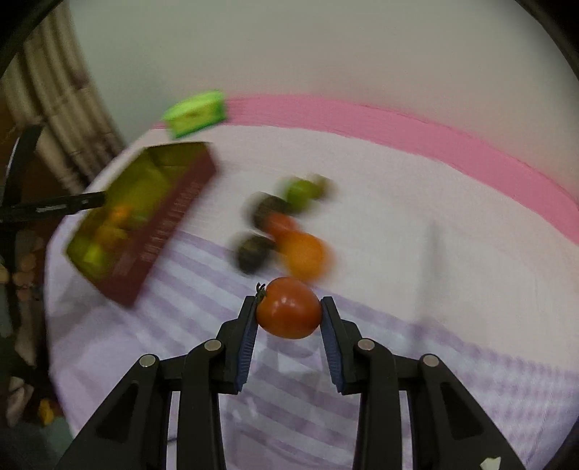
The table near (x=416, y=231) appears at a camera distance of 20.4 centimetres.
In reality, the red tomato is 3.0 centimetres wide.
